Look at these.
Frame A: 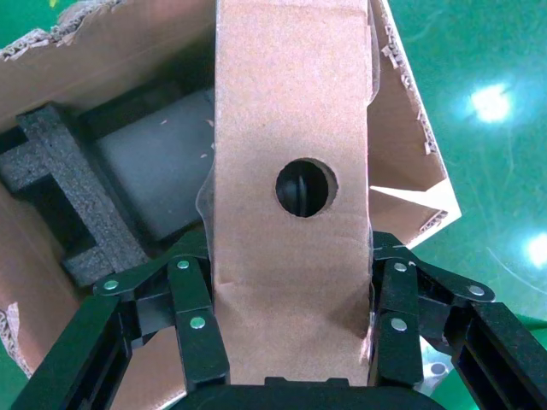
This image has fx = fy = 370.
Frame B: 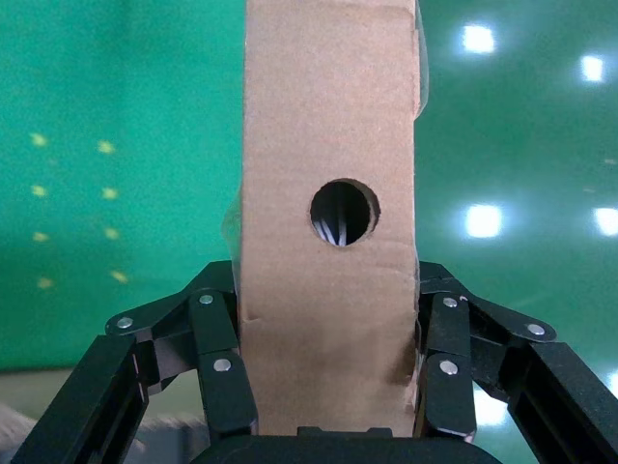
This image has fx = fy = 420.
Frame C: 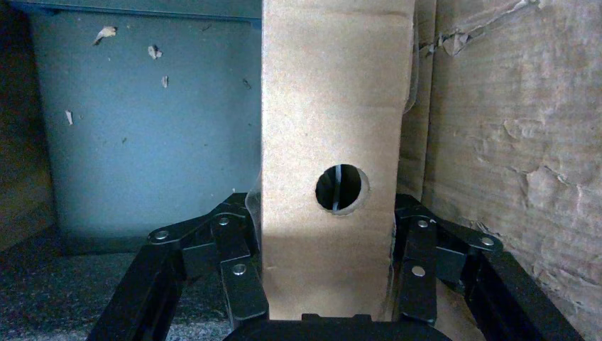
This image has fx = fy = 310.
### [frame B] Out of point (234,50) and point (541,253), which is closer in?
point (234,50)

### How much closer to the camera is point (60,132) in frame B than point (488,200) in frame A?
134 mm

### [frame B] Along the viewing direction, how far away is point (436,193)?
644 mm

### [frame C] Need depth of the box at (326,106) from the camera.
107 mm

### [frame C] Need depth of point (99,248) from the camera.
242 mm

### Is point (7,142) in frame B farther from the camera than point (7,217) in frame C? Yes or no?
yes

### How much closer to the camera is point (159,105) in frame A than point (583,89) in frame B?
243 mm

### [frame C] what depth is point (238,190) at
244 mm

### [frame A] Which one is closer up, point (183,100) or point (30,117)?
point (30,117)

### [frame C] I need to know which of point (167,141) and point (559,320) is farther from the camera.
point (167,141)

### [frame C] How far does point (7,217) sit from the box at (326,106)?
242 mm

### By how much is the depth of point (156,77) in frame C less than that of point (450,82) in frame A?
367 mm

